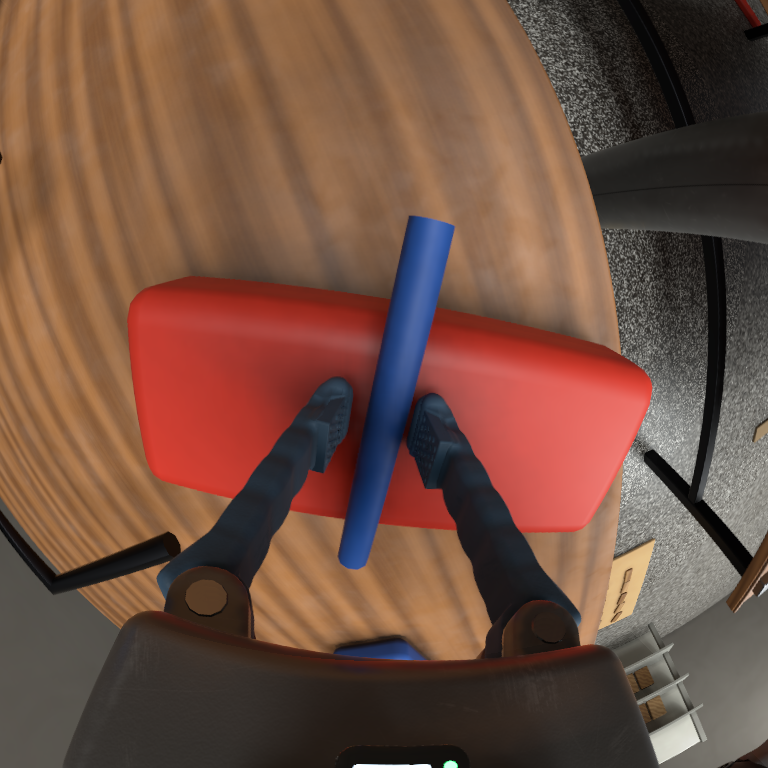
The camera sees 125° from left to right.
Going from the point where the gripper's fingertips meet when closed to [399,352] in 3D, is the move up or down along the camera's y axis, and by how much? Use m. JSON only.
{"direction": "up", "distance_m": 0.029}

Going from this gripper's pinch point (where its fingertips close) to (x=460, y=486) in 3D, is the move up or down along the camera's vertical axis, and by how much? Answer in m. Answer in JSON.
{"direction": "down", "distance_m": 0.022}

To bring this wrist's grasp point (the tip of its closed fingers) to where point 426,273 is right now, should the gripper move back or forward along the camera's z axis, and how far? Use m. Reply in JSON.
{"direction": "back", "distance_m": 0.042}

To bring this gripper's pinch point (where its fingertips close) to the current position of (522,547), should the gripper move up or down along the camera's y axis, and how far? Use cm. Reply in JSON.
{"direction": "down", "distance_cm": 3.3}

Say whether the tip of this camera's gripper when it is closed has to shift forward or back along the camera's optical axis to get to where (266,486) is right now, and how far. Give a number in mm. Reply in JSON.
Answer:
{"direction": "back", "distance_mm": 78}

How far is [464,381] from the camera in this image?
17.3cm

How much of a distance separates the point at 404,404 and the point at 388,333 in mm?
33

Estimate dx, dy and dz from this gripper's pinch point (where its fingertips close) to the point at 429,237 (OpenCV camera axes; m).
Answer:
(0.019, -0.073, -0.048)

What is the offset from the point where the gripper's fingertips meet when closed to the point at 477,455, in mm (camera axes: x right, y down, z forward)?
(54, 24, 14)

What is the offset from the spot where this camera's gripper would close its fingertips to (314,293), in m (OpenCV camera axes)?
(-0.038, -0.067, 0.019)

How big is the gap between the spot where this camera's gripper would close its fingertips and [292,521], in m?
0.202

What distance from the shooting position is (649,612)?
2.053m

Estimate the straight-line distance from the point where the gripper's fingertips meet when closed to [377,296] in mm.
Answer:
96

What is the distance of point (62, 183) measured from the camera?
18.4cm

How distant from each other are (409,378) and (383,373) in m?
0.011

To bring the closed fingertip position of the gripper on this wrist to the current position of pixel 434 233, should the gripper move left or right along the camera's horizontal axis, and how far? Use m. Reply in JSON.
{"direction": "right", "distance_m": 0.021}

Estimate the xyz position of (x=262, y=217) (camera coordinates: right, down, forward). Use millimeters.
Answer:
(-83, -113, 212)

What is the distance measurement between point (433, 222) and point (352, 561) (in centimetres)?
19.1

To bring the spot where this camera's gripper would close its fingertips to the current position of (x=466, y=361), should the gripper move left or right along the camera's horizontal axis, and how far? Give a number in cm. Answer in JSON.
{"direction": "right", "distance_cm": 4.2}

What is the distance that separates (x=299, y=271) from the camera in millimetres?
228
